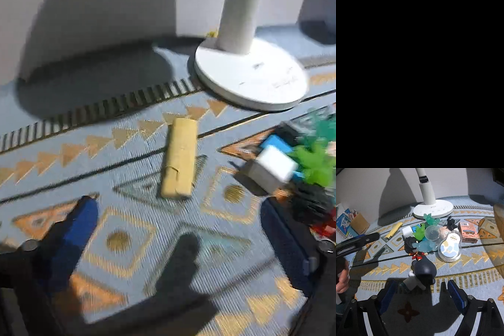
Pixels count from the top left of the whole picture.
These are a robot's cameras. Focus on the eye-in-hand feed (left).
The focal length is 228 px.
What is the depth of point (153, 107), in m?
0.24
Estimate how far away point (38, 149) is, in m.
0.20
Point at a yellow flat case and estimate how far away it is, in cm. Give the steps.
Pixel: (179, 163)
Endpoints: (164, 156), (196, 160)
Span in pixels = √((196 − 164)² + (160 − 156)²) = 32 px
Actual span ≈ 2.7 cm
Distance from the camera = focal length × actual span / span in pixels = 228 × 2.7 / 32 = 19.2 cm
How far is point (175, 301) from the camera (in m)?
0.13
